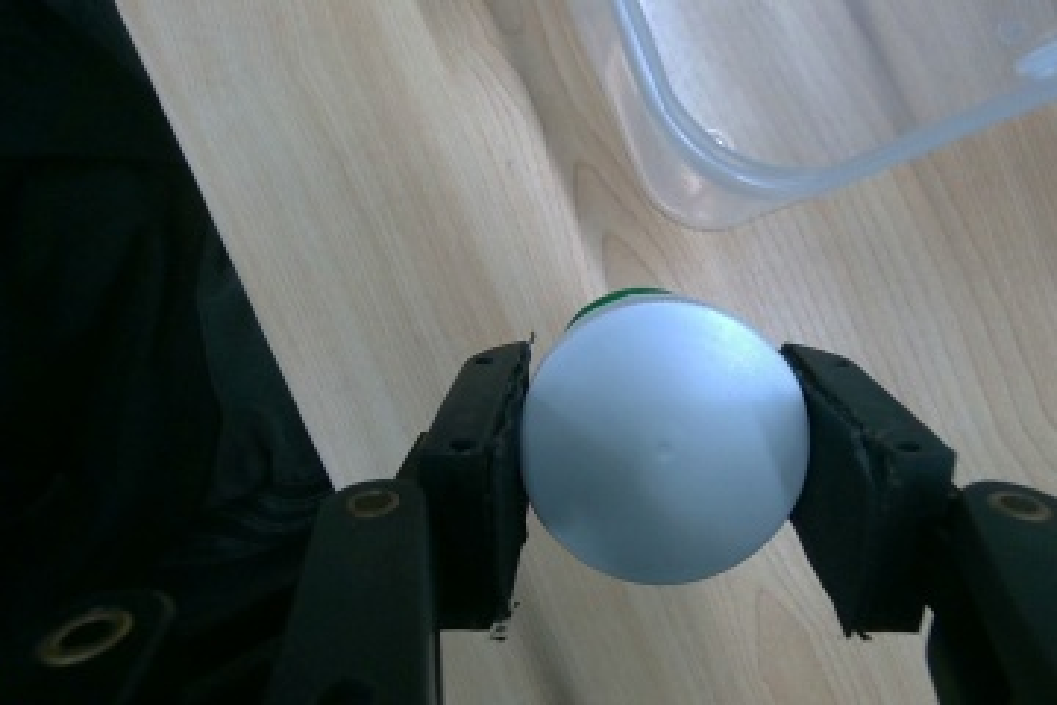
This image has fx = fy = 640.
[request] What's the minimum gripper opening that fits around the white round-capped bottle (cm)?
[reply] 4 centimeters
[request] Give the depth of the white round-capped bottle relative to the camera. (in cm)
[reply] 8 centimeters
